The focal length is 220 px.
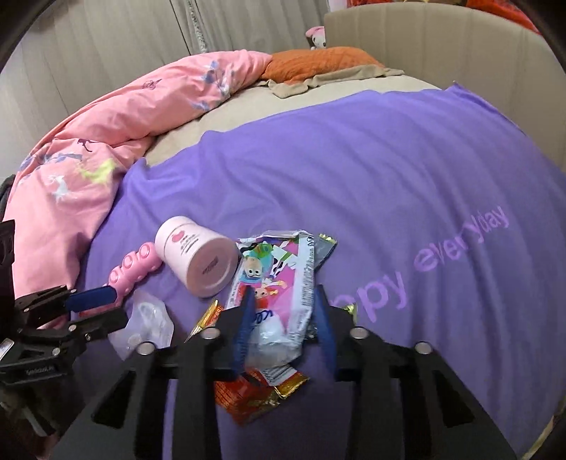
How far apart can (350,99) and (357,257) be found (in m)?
0.39

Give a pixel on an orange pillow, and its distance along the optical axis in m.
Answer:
(318, 60), 0.490 m

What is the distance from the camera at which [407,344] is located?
108 millimetres

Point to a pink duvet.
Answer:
[106,142]

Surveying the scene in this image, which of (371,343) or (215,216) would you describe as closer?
(371,343)

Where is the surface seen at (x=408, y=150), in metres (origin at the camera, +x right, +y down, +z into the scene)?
(0.158, -0.109, 0.229)

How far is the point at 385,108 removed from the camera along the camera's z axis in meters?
0.32

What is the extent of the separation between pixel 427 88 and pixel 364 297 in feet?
2.15

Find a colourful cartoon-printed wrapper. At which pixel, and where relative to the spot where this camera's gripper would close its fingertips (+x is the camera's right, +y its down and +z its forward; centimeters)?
(279, 283), offset (-0.3, -1.0, -0.4)

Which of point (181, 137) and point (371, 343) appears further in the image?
point (181, 137)

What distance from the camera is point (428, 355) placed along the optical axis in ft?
0.19

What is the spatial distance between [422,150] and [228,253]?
0.855 feet

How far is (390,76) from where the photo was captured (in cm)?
50.2

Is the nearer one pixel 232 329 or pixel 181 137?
pixel 232 329

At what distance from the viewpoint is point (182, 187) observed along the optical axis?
0.919 ft

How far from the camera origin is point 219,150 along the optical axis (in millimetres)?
315

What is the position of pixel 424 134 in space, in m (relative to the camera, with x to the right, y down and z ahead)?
(0.208, -0.152, 0.247)

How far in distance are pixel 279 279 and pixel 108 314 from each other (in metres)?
0.13

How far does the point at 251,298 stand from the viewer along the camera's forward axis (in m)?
0.11

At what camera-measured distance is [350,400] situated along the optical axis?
0.318ft
